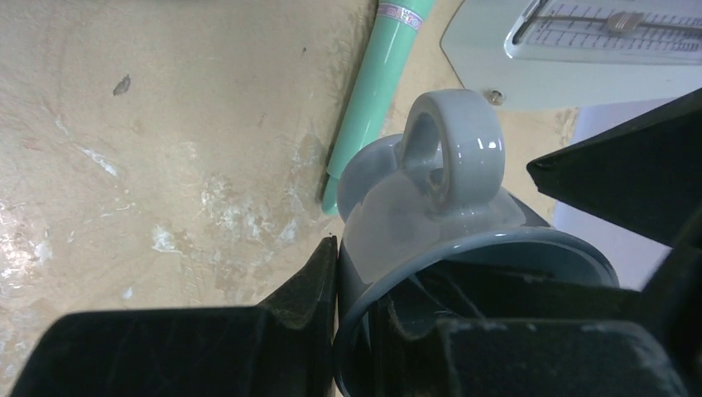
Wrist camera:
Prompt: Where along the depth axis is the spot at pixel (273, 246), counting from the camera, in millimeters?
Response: Approximately 322 millimeters.

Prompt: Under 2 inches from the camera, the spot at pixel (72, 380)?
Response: Yes.

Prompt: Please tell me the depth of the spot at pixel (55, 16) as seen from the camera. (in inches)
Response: I'd say 7.6 inches.

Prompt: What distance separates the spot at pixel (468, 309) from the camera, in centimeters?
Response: 8.2 centimeters or so.

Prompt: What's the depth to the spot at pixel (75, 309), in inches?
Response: Maybe 9.9 inches.

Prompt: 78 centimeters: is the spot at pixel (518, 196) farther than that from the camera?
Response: No.

